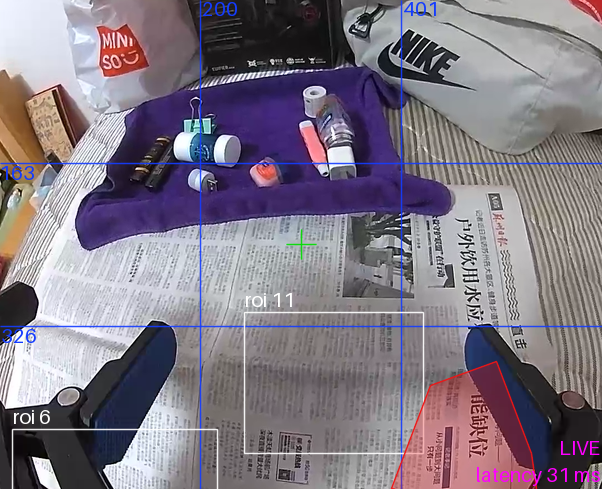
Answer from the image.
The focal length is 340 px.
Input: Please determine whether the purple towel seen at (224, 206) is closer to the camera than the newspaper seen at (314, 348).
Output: no
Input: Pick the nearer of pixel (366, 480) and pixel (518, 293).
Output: pixel (366, 480)
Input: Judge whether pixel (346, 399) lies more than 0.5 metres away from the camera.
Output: no
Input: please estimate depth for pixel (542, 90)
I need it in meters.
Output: 0.244 metres
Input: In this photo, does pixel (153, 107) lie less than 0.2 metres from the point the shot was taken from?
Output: no
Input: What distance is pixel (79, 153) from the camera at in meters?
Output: 0.466 metres
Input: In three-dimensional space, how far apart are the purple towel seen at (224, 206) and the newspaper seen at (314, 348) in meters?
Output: 0.158 metres
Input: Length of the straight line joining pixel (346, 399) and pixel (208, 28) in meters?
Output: 0.518 metres
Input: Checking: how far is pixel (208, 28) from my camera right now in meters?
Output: 0.431 metres
